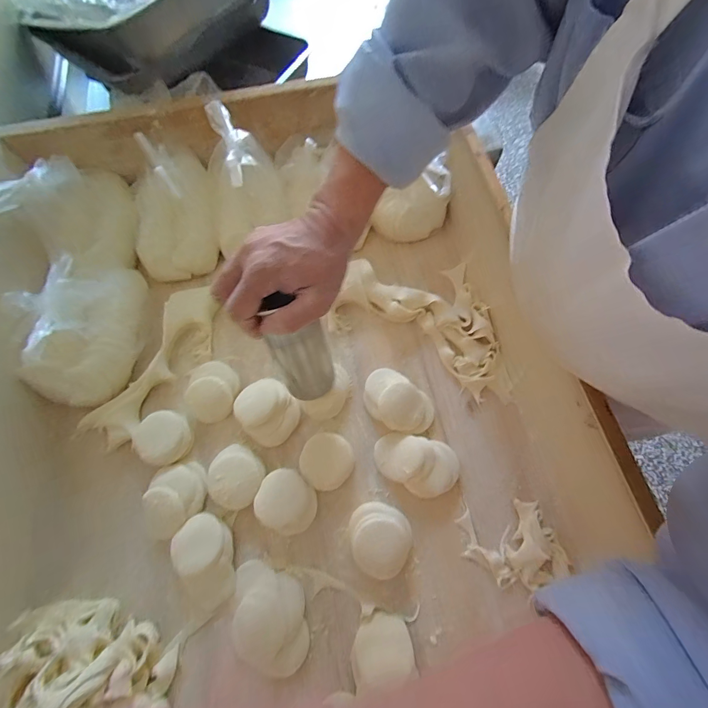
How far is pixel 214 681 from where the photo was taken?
0.339 m

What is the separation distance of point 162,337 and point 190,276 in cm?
10.5

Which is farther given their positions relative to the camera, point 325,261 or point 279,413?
point 279,413

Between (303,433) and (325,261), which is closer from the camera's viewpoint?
(325,261)

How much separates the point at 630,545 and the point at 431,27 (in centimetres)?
51.9

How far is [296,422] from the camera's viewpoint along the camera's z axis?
16.67 inches

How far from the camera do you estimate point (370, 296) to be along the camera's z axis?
1.581 ft

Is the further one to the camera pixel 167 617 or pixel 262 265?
pixel 167 617

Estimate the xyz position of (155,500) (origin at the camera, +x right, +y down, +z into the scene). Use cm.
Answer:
(-22.9, 16.9, 37.9)

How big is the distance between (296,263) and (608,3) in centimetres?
22.7

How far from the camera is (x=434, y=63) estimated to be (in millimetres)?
214

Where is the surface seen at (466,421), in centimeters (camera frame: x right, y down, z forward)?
(14.7, 8.8, 42.7)

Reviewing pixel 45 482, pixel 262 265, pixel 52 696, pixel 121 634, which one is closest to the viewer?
pixel 262 265

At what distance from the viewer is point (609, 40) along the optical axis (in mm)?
166

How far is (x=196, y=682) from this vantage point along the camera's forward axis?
1.112 ft

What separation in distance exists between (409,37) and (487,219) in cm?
26.9

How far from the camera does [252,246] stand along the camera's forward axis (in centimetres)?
24.6

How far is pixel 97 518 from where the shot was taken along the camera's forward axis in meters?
0.400

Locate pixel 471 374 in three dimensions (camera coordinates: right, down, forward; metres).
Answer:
(0.157, 0.027, 0.439)

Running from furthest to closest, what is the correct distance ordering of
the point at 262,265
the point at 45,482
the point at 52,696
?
the point at 45,482
the point at 52,696
the point at 262,265

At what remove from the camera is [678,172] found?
0.497ft

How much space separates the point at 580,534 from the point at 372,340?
1.106 feet

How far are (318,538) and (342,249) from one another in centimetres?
32.3
